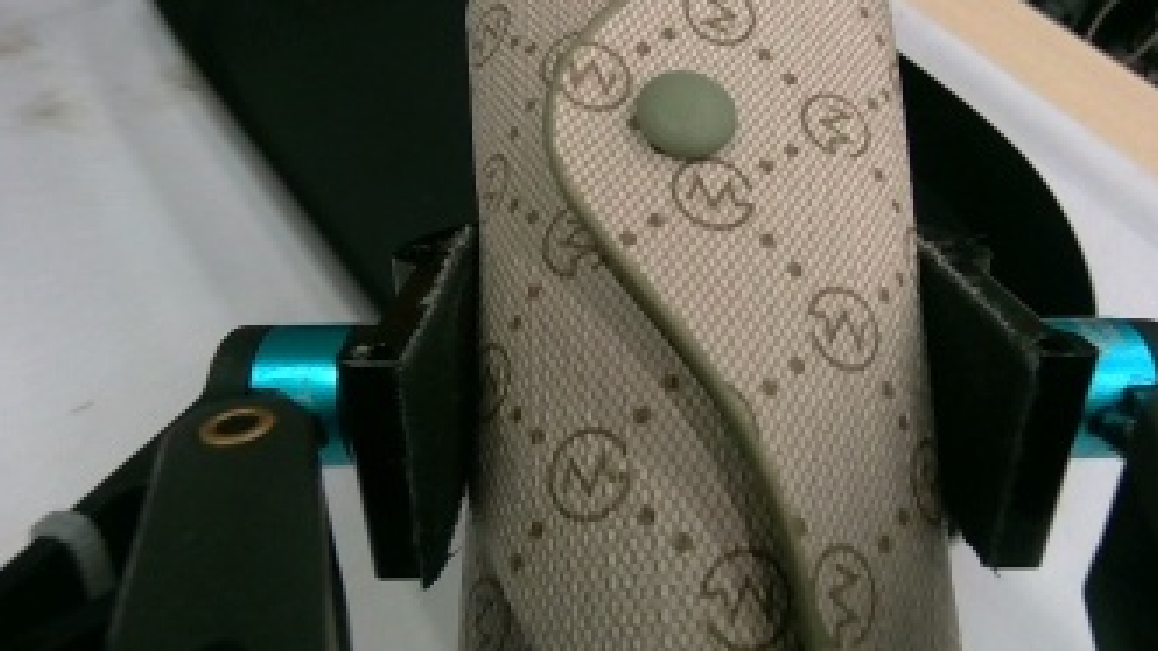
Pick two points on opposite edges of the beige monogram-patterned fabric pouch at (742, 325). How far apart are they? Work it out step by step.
Actual size: about 5.2 cm
Edges: (484, 325), (918, 325)
Size in the image = 918 - 484 = 434 px
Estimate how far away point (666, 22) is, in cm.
9.2
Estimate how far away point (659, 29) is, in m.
0.091
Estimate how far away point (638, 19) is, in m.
0.091
